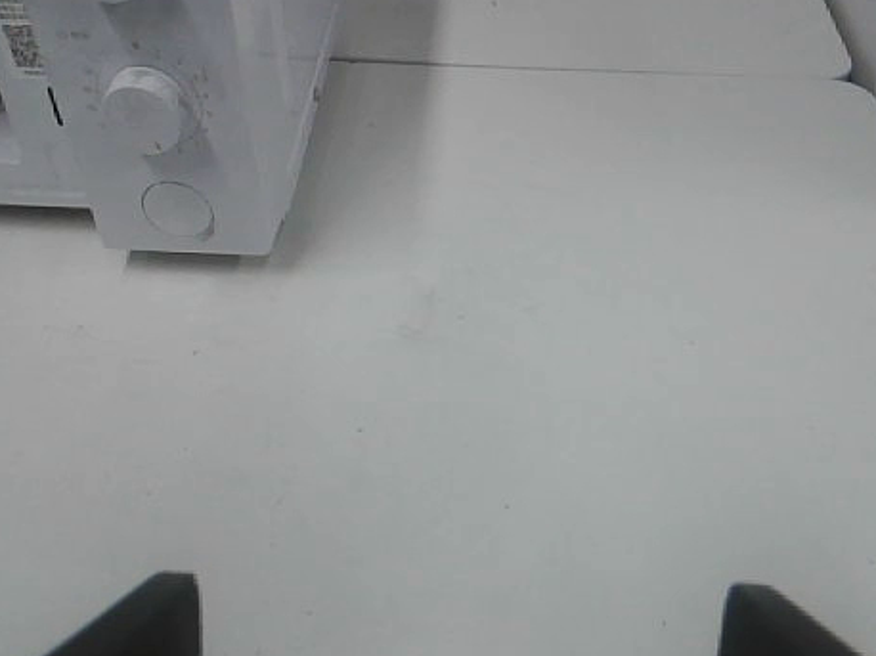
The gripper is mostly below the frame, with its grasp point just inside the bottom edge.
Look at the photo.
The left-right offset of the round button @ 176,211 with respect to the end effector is 145 mm to the left.
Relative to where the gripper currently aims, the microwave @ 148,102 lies 139 mm to the left and 42 mm up.
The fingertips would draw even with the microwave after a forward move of 360 mm.
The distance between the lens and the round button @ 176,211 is 502 mm.
